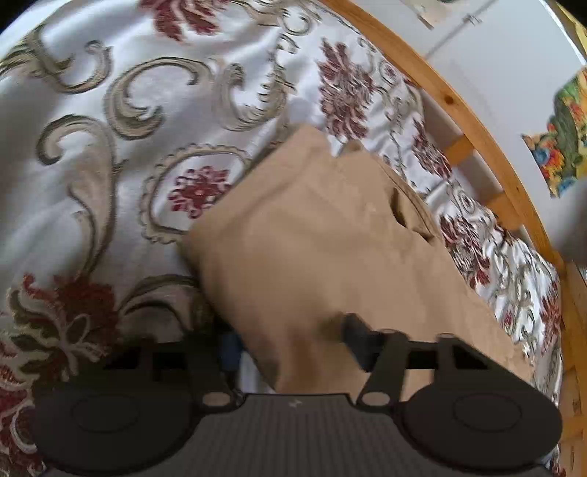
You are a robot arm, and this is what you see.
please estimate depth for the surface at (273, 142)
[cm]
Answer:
19.7
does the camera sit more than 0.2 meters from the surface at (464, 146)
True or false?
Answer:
true
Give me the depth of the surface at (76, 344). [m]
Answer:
0.085
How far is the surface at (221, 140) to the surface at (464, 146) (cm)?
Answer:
58.7
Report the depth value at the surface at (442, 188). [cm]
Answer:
45.6
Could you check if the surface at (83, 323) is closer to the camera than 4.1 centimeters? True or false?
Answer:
false
